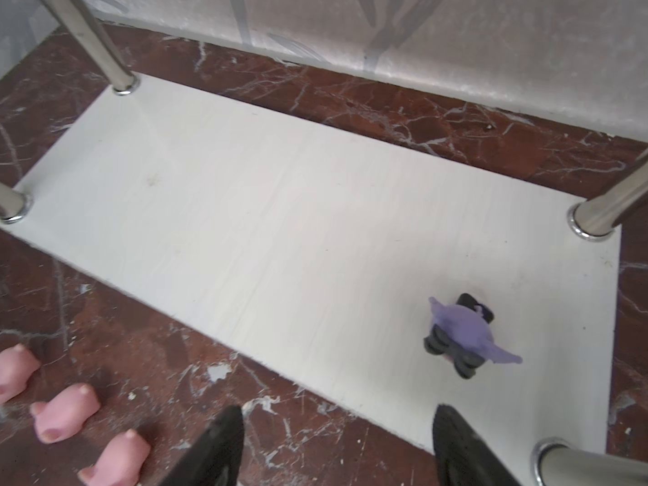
Tell me the distance from the viewpoint to the spot at pixel x=35, y=213. (Unit: m)
0.290
What is the distance between the camera and the spot at pixel x=586, y=288 in m?
0.203
Let me check the distance from the spot at pixel x=586, y=288 to the spot at pixel x=598, y=41. (Unit: m)
0.256
farther from camera: the spot at pixel x=598, y=41 or the spot at pixel x=316, y=253?
spot at pixel x=598, y=41
